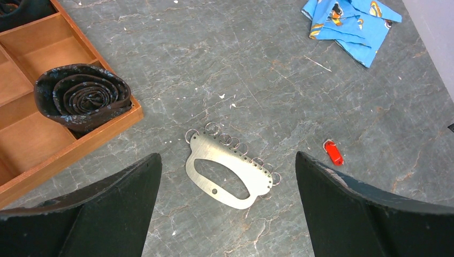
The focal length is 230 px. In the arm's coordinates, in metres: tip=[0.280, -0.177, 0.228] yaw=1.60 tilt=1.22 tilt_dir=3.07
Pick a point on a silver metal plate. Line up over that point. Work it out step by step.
Silver metal plate: pixel (209, 149)
Spot straight below the gripper: (189, 186)
Gap right in the picture: about 0.028 m
Gap up in the picture: about 0.057 m
Picture right, in the arm's axes = (cos(yaw), sin(yaw)) = (cos(1.60), sin(1.60)) = (-0.029, 1.000)
Picture up, in the arm's axes = (-sin(yaw), cos(yaw)) = (-1.000, -0.029)
Move = gap right * picture right + gap up * picture up = 0.028 * (-0.029, 1.000) + 0.057 * (-1.000, -0.029) = (-0.058, 0.026) m
Goal = tip + move = (0.280, -0.177) + (-0.058, 0.026) = (0.222, -0.151) m
Distance to move = sqrt((-0.058)^2 + 0.026^2) = 0.064 m
Lined up before moving (within 0.02 m)? 0.064 >= 0.02, so no
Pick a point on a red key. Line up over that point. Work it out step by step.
Red key: pixel (330, 147)
Spot straight below the gripper: (189, 186)
Gap right in the picture: about 0.256 m
Gap up in the picture: about 0.076 m
Picture right, in the arm's axes = (cos(yaw), sin(yaw)) = (cos(1.60), sin(1.60)) = (-0.029, 1.000)
Picture up, in the arm's axes = (-sin(yaw), cos(yaw)) = (-1.000, -0.029)
Move = gap right * picture right + gap up * picture up = 0.256 * (-0.029, 1.000) + 0.076 * (-1.000, -0.029) = (-0.083, 0.254) m
Goal = tip + move = (0.280, -0.177) + (-0.083, 0.254) = (0.197, 0.077) m
Distance to move = sqrt((-0.083)^2 + 0.254^2) = 0.267 m
Lined up before moving (within 0.02 m)? 0.267 >= 0.02, so no
